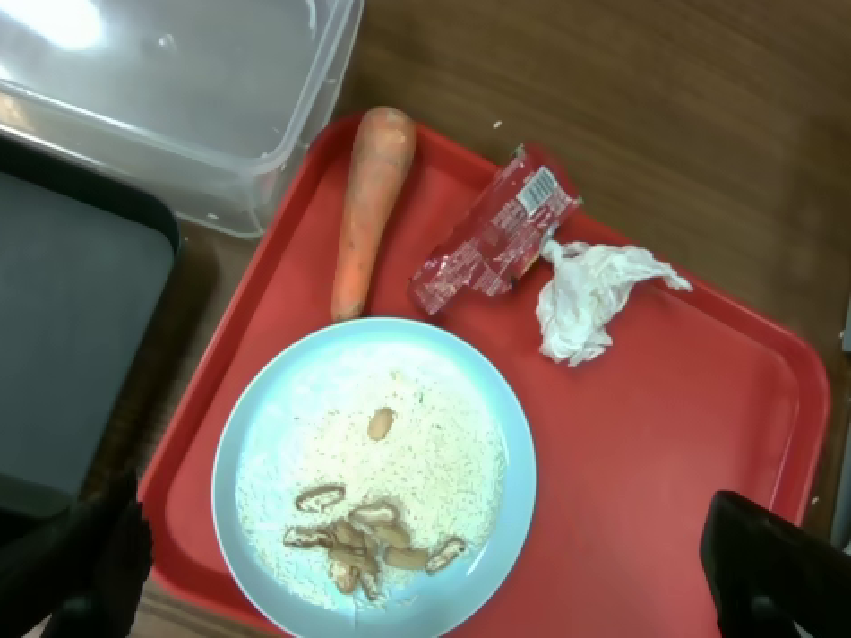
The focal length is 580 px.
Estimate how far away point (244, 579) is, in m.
0.308
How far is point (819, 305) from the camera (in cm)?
45.1
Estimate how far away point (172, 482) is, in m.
0.315
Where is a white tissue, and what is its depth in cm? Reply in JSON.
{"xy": [590, 294], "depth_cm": 36.0}
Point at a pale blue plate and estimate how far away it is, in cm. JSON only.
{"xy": [371, 474], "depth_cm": 33.8}
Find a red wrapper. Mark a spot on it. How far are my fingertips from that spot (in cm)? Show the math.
Where the fingertips would meet: at (419, 523), depth ~ 9.5 cm
Red wrapper: at (493, 255), depth ~ 35.6 cm
Ahead = object depth - fingertip depth = 35.6 - 9.5 = 26.1 cm
Right of the fingertips ~ 4.2 cm
Down from the fingertips ~ -7.2 cm
Distance = sqrt(ahead**2 + right**2 + down**2) = sqrt(26.1**2 + 4.2**2 + (-7.2)**2) = 27.4 cm
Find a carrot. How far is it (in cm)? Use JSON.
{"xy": [368, 208], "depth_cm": 33.5}
